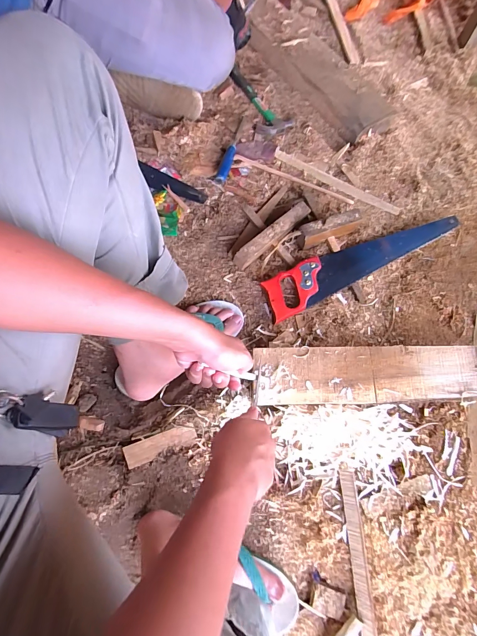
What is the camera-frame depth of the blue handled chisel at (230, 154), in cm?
77.3
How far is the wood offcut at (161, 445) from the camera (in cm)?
56.9
